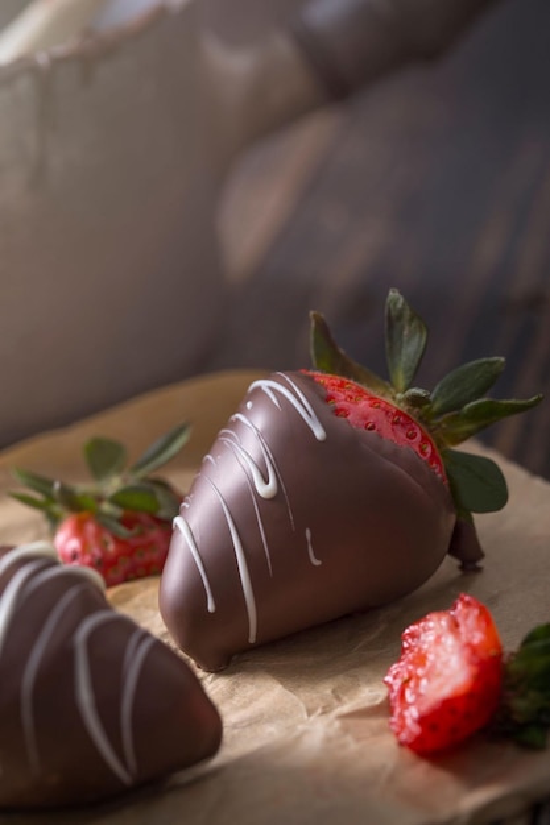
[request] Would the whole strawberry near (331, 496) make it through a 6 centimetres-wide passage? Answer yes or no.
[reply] yes
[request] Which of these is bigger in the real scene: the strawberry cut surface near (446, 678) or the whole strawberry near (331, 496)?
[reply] the whole strawberry
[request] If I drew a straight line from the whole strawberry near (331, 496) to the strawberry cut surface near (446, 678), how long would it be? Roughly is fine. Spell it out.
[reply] three centimetres
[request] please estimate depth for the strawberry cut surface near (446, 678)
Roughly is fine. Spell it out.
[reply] twenty-three centimetres
